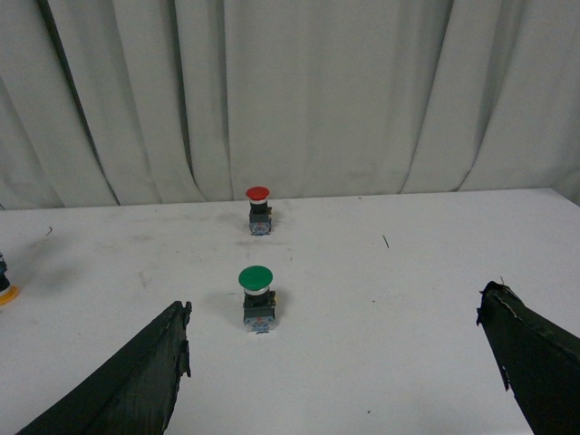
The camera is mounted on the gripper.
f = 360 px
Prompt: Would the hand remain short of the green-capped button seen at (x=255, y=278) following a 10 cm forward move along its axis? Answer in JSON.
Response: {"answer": true}

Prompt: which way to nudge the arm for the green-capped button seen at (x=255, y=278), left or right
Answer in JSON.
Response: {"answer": "left"}

